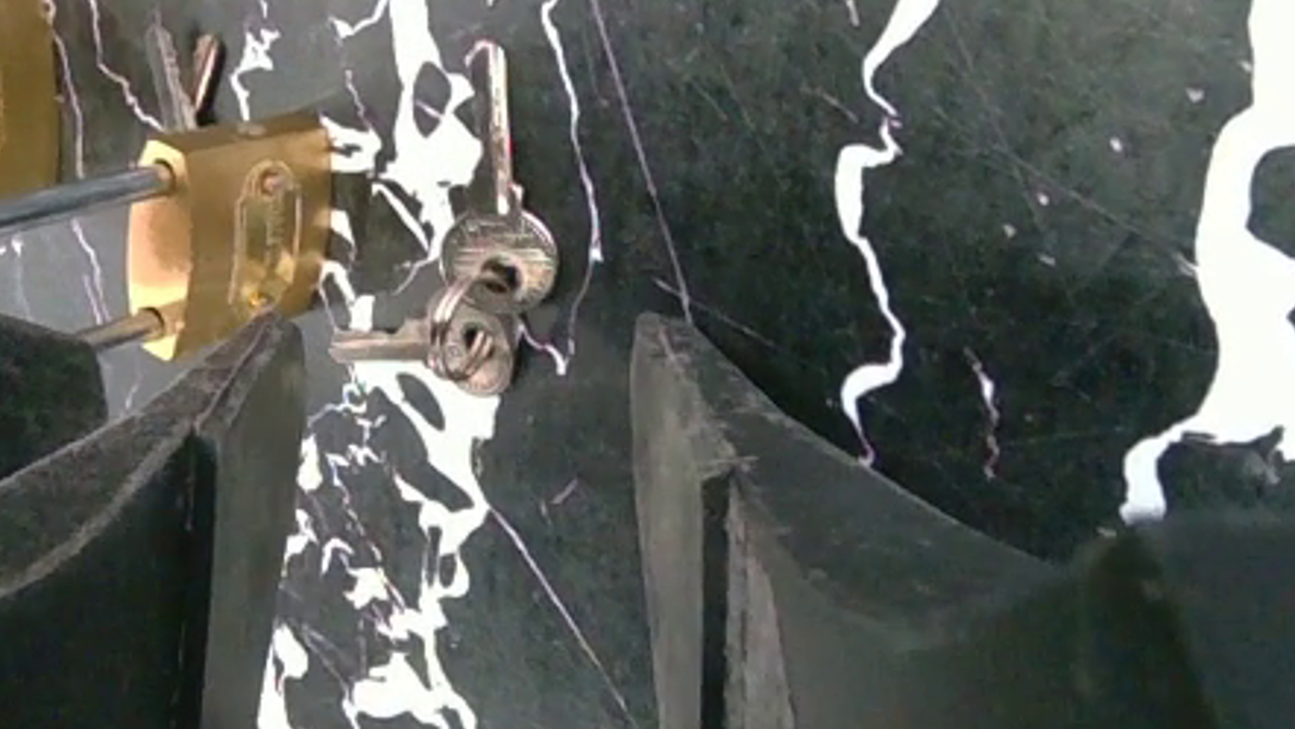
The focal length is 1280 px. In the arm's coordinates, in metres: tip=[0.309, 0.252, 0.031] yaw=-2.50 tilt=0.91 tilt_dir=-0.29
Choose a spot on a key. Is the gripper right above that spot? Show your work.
Key: at (499, 247)
Going straight down, the gripper lands at: (550, 311)
Gap right in the image ≈ -0.007 m
Gap up in the image ≈ 0.007 m
Image right, in the arm's axes = (cos(yaw), sin(yaw)) = (cos(-2.50), sin(-2.50)) = (-0.801, -0.598)
Image up, in the arm's axes = (-sin(yaw), cos(yaw)) = (0.598, -0.801)
Move = gap right × image right + gap up × image up = -0.007 × (-0.801, -0.598) + 0.007 × (0.598, -0.801) = (0.010, -0.001) m
New position = tip + move = (0.309, 0.252) + (0.010, -0.001) = (0.319, 0.251) m
Length of the move = √(0.010² + (-0.001)²) = 0.010 m
Lined up (within 0.02 m)? 0.010 < 0.02, so yes
